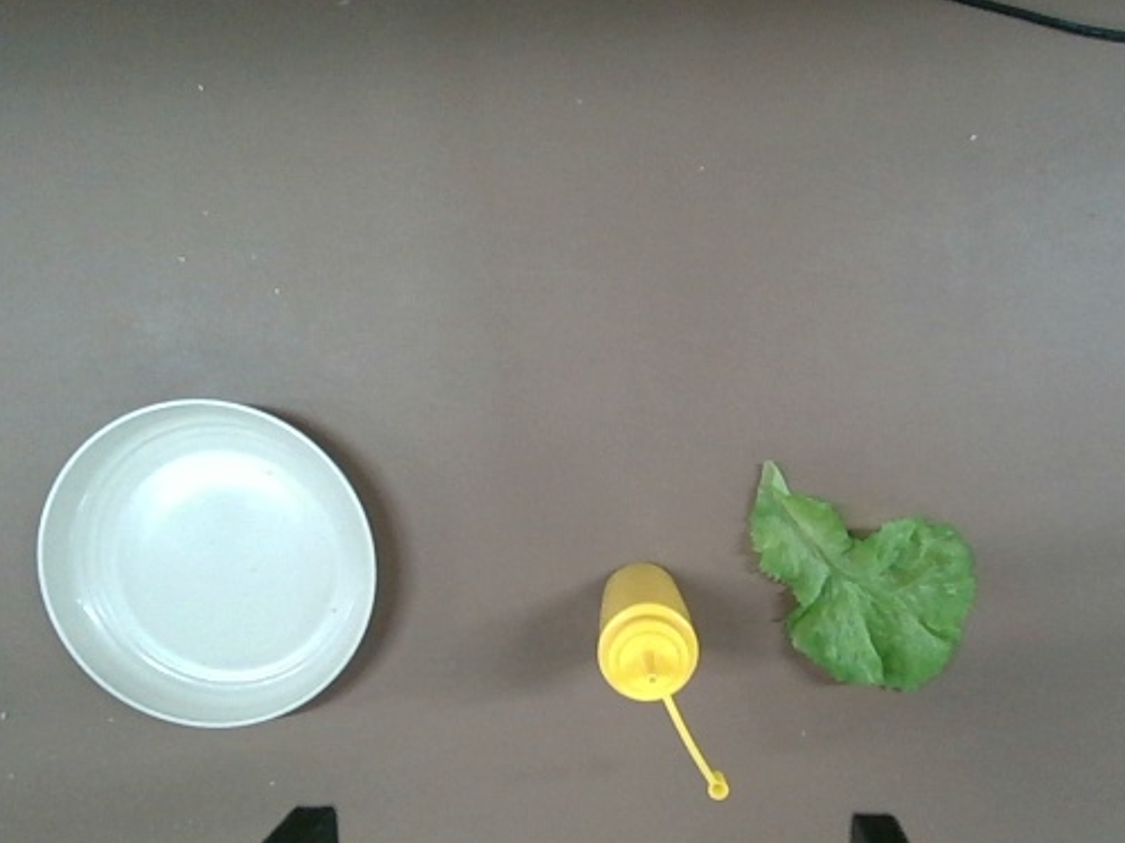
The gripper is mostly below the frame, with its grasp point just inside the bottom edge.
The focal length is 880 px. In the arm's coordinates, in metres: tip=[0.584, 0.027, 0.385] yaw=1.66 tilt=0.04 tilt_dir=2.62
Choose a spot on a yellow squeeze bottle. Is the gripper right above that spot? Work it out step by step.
Yellow squeeze bottle: at (645, 634)
Where the gripper would land: (621, 560)
Offset right in the picture ≈ 0.013 m
Offset up in the picture ≈ -0.015 m
Picture right, in the arm's axes = (cos(yaw), sin(yaw)) = (cos(1.66), sin(1.66)) = (-0.089, 0.996)
Picture up, in the arm's axes = (-sin(yaw), cos(yaw)) = (-0.996, -0.089)
Move = offset right × picture right + offset up × picture up = 0.013 × (-0.089, 0.996) + (-0.015) × (-0.996, -0.089) = (0.014, 0.014) m
Target = tip + move = (0.584, 0.027) + (0.014, 0.014) = (0.598, 0.041) m
Distance to move = √(0.014² + 0.014²) = 0.01980 m
Lined up (within 0.02 m)? 0.01980 < 0.02, so yes
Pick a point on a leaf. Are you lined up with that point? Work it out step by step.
Leaf: at (887, 600)
Where the gripper would land: (621, 560)
Offset right in the picture ≈ 0.166 m
Offset up in the picture ≈ -0.027 m
Picture right, in the arm's axes = (cos(yaw), sin(yaw)) = (cos(1.66), sin(1.66)) = (-0.089, 0.996)
Picture up, in the arm's axes = (-sin(yaw), cos(yaw)) = (-0.996, -0.089)
Move = offset right × picture right + offset up × picture up = 0.166 × (-0.089, 0.996) + (-0.027) × (-0.996, -0.089) = (0.012, 0.168) m
Target = tip + move = (0.584, 0.027) + (0.012, 0.168) = (0.596, 0.195) m
Distance to move = √(0.012² + 0.168²) = 0.168 m
Lined up (within 0.02 m)? 0.168 ≥ 0.02, so no
